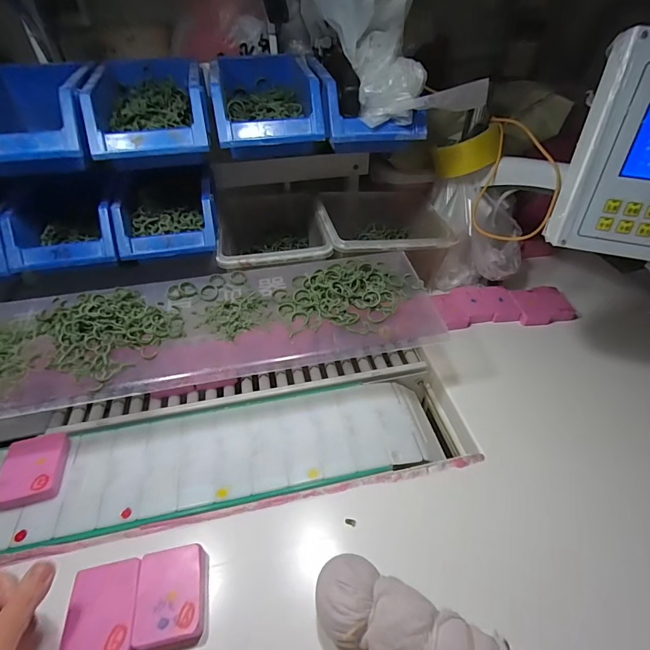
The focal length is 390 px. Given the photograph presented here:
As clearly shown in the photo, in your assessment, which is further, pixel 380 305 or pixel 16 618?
pixel 380 305

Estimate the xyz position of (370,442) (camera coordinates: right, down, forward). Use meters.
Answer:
(0.053, 0.135, 0.448)

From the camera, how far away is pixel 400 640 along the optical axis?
0.926 feet

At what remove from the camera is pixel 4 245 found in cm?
48.2

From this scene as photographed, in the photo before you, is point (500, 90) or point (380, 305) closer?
point (380, 305)

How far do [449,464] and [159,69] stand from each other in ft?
2.01

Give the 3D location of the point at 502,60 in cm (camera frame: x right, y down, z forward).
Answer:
(38.2, -57.0, 82.5)

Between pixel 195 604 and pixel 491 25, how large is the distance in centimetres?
107.9

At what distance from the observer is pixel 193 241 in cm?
51.3

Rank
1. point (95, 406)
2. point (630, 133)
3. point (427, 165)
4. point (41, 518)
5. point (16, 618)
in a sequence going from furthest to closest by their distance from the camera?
point (427, 165)
point (95, 406)
point (41, 518)
point (630, 133)
point (16, 618)

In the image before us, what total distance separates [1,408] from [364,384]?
0.39m

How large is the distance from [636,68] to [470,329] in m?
0.36

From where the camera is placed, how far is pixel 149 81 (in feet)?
1.71

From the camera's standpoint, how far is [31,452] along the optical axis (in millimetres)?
425

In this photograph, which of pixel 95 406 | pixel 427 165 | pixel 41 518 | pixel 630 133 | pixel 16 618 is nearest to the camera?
pixel 16 618

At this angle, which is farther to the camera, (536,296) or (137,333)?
(536,296)

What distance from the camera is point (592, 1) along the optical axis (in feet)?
2.54

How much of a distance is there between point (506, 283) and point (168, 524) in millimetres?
642

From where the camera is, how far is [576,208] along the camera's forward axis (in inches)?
15.06

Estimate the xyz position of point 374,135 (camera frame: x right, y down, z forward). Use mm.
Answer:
(61, -233, 473)

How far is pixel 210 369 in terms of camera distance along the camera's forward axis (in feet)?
1.36

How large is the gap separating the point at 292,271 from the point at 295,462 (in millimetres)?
245

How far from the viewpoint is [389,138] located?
0.48 meters
